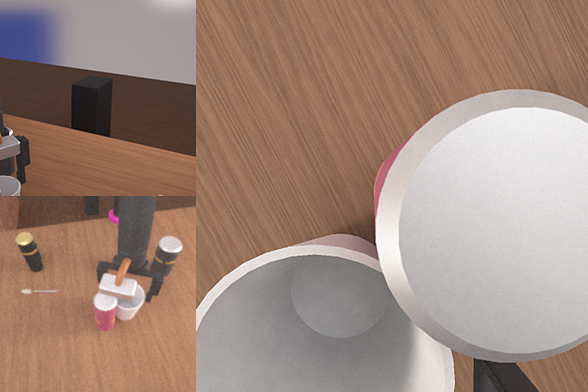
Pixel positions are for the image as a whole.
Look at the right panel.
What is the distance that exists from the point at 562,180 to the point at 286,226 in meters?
0.160

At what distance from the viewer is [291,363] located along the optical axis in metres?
0.167

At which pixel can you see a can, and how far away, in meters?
[508,225], 0.067 meters

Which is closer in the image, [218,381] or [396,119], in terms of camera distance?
[218,381]

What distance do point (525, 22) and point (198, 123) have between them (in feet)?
0.603

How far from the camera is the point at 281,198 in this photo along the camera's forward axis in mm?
196

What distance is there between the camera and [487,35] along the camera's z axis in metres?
0.196

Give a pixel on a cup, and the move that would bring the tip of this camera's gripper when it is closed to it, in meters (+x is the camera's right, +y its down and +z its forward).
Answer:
[309, 327], offset (-0.024, 0.009, 0.071)

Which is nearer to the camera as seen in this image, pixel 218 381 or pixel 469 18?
pixel 218 381

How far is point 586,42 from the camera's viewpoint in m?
0.199

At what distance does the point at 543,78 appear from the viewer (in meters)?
0.199

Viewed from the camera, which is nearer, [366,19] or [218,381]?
[218,381]

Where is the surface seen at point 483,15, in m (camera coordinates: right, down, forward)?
(0.048, -0.096, 0.195)

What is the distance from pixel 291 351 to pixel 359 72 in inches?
5.80

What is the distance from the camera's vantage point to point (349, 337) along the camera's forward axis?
0.200 m

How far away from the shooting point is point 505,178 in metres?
0.066

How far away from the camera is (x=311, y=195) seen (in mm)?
197

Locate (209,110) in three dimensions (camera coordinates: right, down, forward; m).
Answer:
(-0.099, -0.047, 0.191)
